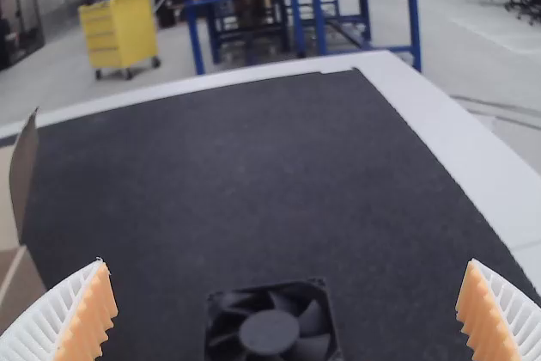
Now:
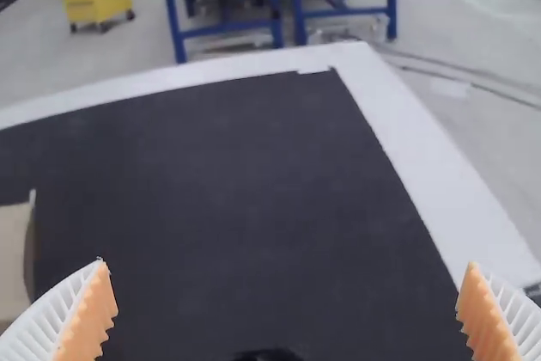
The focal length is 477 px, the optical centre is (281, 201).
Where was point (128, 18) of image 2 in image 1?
[153, 65]
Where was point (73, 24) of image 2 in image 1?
[98, 70]
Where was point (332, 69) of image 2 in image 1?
[355, 68]
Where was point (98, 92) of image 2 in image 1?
[120, 99]
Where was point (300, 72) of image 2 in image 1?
[323, 72]
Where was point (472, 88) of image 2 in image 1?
[499, 121]
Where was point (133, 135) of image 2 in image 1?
[153, 127]
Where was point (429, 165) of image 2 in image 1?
[457, 138]
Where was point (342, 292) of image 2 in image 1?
[370, 239]
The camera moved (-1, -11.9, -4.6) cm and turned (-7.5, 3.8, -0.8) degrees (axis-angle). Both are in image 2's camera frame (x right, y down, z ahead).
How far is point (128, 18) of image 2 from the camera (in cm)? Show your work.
Match in image 1: (153, 65)
Lens distortion: too large to triangulate
Depth ≈ 417.0 cm
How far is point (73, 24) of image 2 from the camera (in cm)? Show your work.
Match in image 1: (98, 70)
Lens distortion: too large to triangulate
Depth ≈ 420.6 cm
